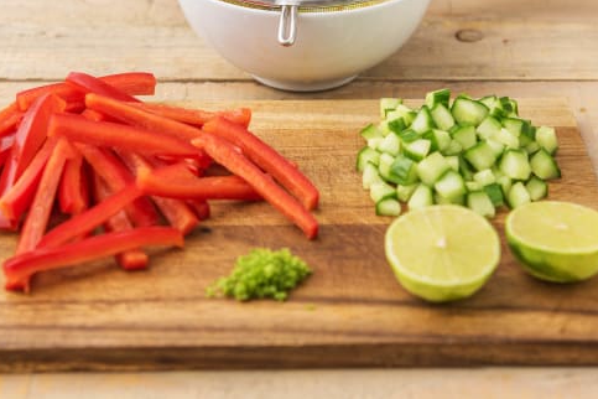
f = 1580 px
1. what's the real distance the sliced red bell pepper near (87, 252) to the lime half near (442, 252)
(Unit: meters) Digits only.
0.162
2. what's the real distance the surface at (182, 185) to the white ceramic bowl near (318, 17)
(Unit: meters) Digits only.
0.122
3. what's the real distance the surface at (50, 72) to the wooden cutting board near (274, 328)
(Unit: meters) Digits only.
0.284
